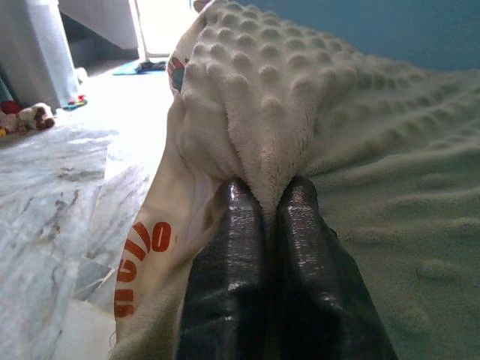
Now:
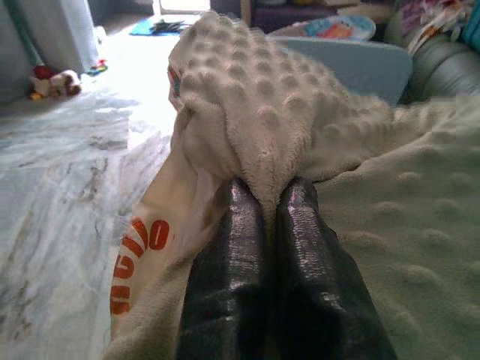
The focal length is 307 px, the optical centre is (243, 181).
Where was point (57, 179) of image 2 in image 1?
[9, 218]
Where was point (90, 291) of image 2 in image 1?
out of view
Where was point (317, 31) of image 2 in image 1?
hidden
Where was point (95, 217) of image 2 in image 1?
[54, 263]
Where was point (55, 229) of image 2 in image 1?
out of view
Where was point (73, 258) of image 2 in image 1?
[12, 323]
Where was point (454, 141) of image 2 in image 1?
out of view
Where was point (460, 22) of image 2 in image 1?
out of view
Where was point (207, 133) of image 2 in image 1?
moved
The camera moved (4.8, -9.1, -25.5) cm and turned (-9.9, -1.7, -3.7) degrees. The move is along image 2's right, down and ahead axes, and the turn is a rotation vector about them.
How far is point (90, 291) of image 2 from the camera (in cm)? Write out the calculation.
Match in image 1: out of view, so can't triangulate
Depth ≈ 91.4 cm
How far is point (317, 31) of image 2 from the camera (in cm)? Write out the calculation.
Match in image 1: hidden, so can't triangulate
Depth ≈ 165.7 cm
